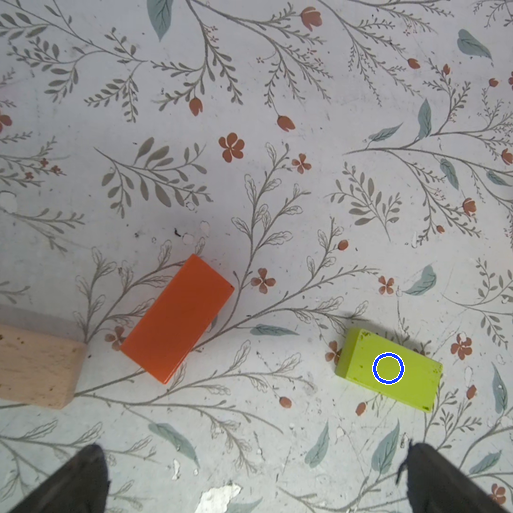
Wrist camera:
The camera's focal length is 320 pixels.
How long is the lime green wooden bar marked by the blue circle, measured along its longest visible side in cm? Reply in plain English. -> The real-world length of the lime green wooden bar marked by the blue circle comes to approximately 6.4 cm.
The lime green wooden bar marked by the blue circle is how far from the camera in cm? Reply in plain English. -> From the viewpoint of this photo, the lime green wooden bar marked by the blue circle is 19.1 cm away.
